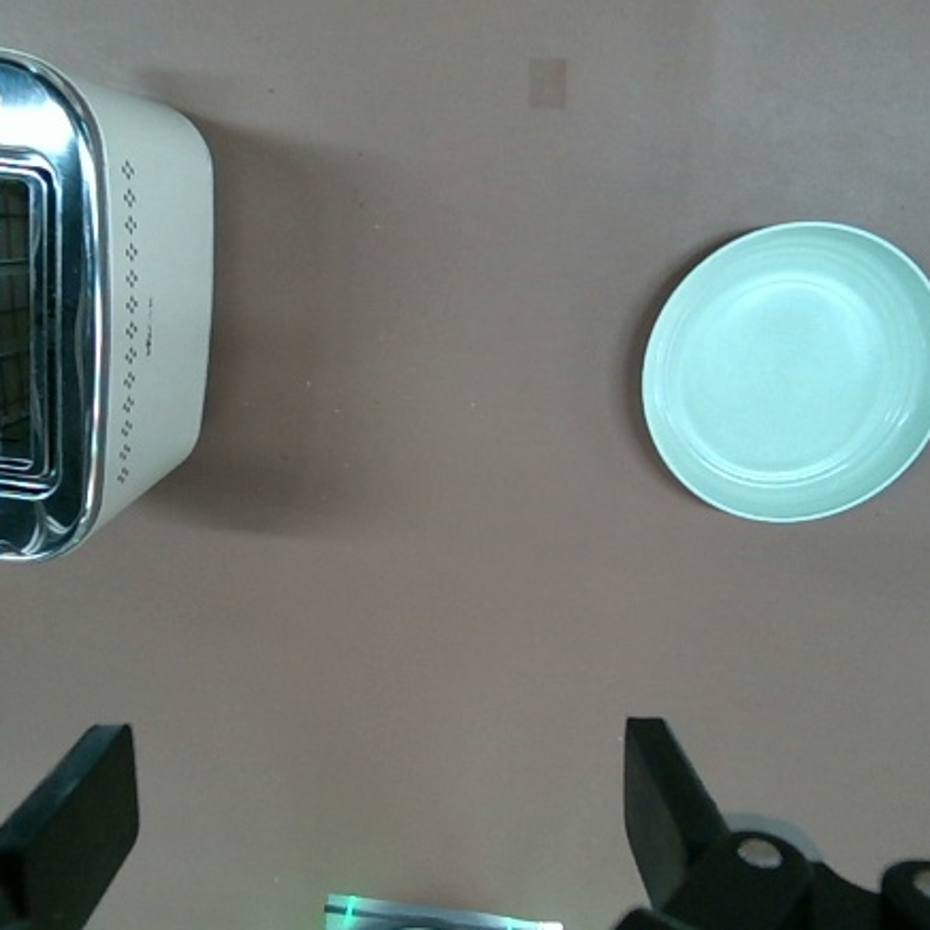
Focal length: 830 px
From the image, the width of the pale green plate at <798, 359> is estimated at 0.20m.
